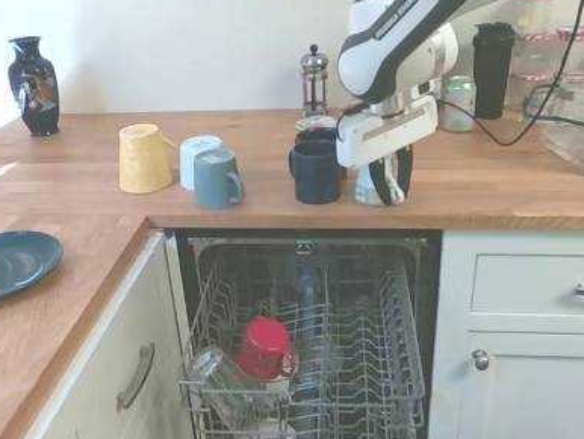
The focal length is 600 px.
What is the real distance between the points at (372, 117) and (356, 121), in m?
0.03
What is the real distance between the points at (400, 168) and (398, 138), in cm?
6.2
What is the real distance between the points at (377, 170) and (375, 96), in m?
0.22
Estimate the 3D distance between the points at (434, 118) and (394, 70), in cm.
27.6
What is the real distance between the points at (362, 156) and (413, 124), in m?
0.12
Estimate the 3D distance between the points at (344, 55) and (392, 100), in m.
0.15
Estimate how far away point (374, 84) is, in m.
0.80
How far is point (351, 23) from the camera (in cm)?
91.5
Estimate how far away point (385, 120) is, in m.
0.96
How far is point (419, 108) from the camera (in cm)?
100.6
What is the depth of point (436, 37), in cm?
82.5
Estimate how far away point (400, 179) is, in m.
1.04
